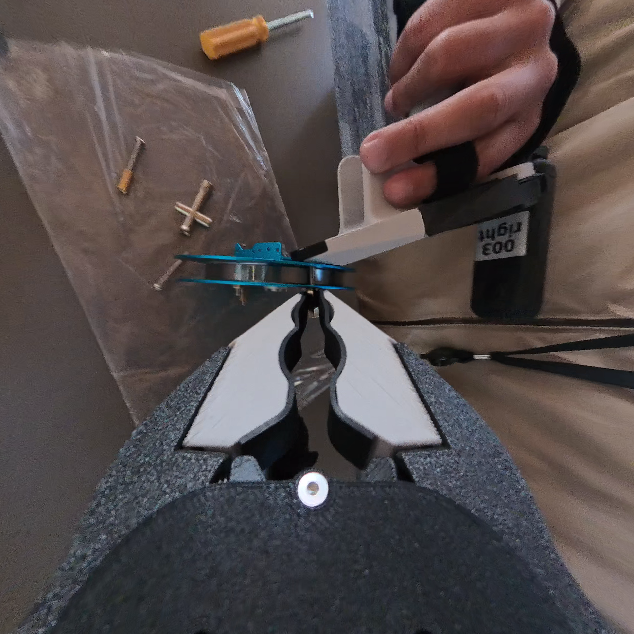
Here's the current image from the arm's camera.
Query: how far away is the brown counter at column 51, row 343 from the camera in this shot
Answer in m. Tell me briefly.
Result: Along the camera's viewing axis, the brown counter at column 51, row 343 is 0.167 m out.
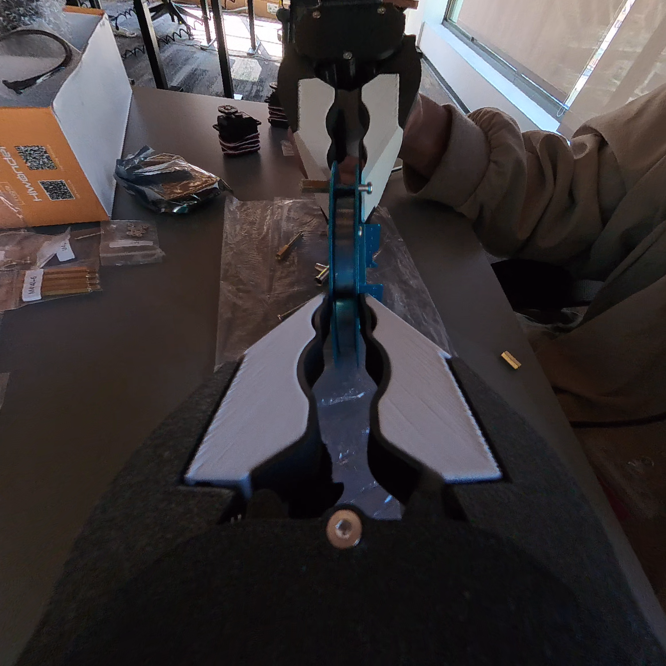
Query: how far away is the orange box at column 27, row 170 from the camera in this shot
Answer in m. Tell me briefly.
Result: Along the camera's viewing axis, the orange box at column 27, row 170 is 0.239 m out.
